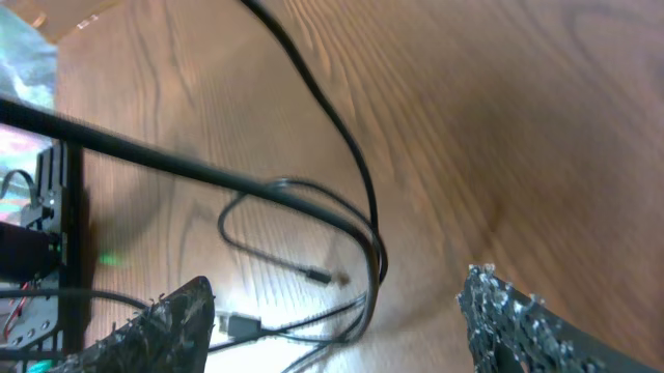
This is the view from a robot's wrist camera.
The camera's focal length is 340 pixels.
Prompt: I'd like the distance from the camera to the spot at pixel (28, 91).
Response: ~79.6 centimetres

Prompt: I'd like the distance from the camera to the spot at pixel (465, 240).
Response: ~28.4 centimetres

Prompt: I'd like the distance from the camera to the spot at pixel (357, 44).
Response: ~42.2 centimetres

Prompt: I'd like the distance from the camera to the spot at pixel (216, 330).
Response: ~32.2 centimetres

